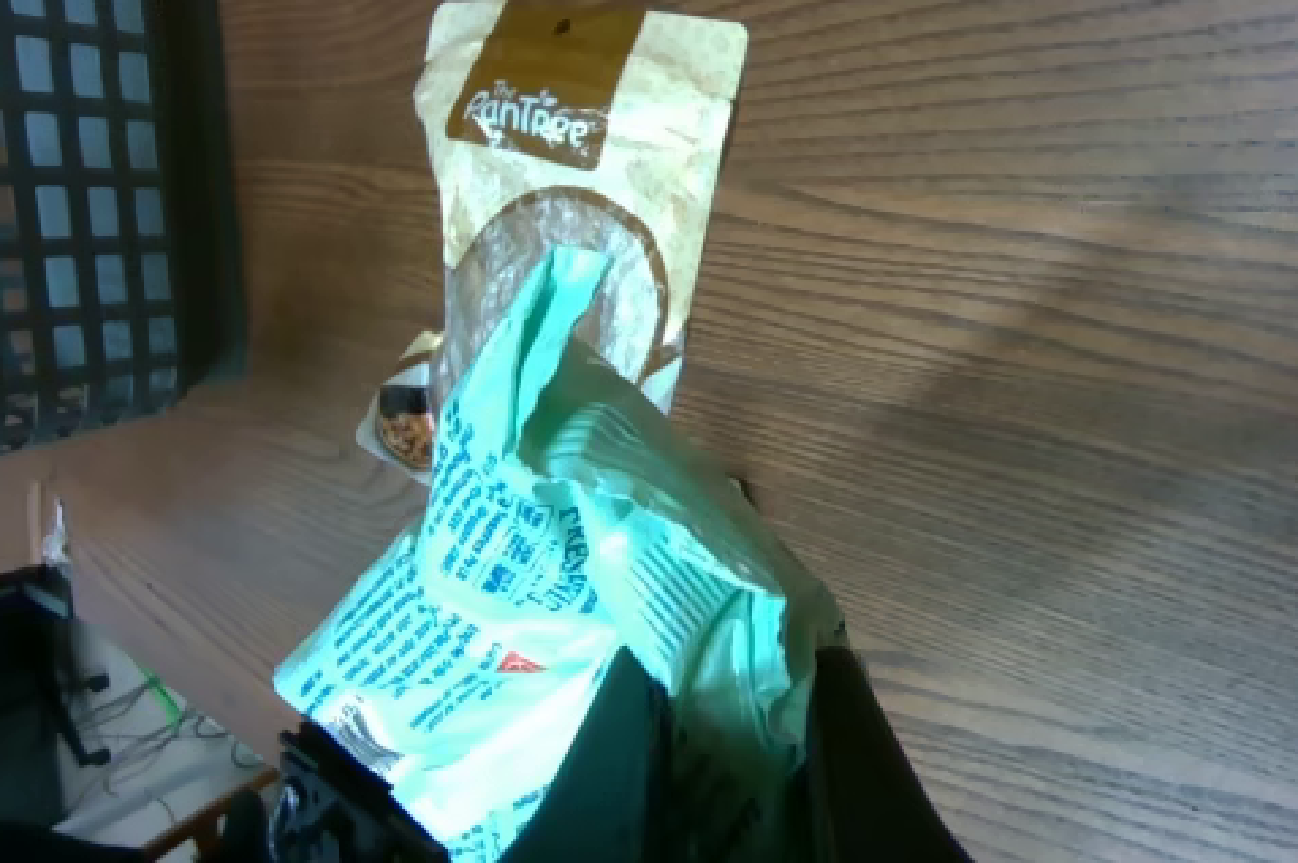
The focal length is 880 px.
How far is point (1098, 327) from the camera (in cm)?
26.4
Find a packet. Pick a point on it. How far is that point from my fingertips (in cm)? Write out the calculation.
Where the fingertips would meet: at (764, 694), depth ≈ 9.5 cm
Packet: at (571, 99), depth ≈ 33.1 cm
Ahead = object depth − fingertip depth = 33.1 − 9.5 = 23.6 cm
Right of the fingertips ≈ -7.3 cm
Down from the fingertips ≈ -13.7 cm
Total distance = √(ahead² + right² + down²) = √(23.6² + (-7.3)² + (-13.7)²) = 28.2 cm
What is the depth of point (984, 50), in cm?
27.1
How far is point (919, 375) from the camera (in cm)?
29.9
